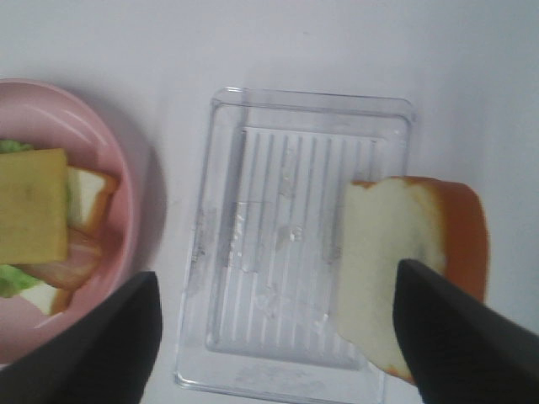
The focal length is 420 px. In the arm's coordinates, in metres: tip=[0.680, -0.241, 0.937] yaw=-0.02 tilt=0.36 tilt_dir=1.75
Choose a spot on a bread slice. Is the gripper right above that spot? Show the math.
Bread slice: at (379, 252)
Going straight down, the gripper lands at: (281, 224)
Gap right in the image: about 0.055 m
Gap up in the image: about -0.007 m
Image right, in the arm's axes = (cos(yaw), sin(yaw)) = (cos(-0.02), sin(-0.02)) = (1.000, -0.020)
Image up, in the arm's axes = (-sin(yaw), cos(yaw)) = (0.020, 1.000)
Move = gap right * image right + gap up * image up = 0.055 * (1.000, -0.020) + (-0.007) * (0.020, 1.000) = (0.055, -0.008) m
Target = tip + move = (0.680, -0.241) + (0.055, -0.008) = (0.735, -0.249) m
Distance to move = sqrt(0.055^2 + (-0.008)^2) = 0.056 m
Lined up (within 0.02 m)? 0.056 >= 0.02, so no
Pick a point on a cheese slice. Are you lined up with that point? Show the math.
Cheese slice: at (33, 206)
Going straight down, the gripper lands at: (281, 224)
Gap right in the image: about -0.176 m
Gap up in the image: about 0.012 m
Image right, in the arm's axes = (cos(yaw), sin(yaw)) = (cos(-0.02), sin(-0.02)) = (1.000, -0.020)
Image up, in the arm's axes = (-sin(yaw), cos(yaw)) = (0.020, 1.000)
Move = gap right * image right + gap up * image up = -0.176 * (1.000, -0.020) + 0.012 * (0.020, 1.000) = (-0.176, 0.016) m
Target = tip + move = (0.680, -0.241) + (-0.176, 0.016) = (0.504, -0.225) m
Distance to move = sqrt((-0.176)^2 + 0.016^2) = 0.177 m
Lined up (within 0.02 m)? 0.177 >= 0.02, so no
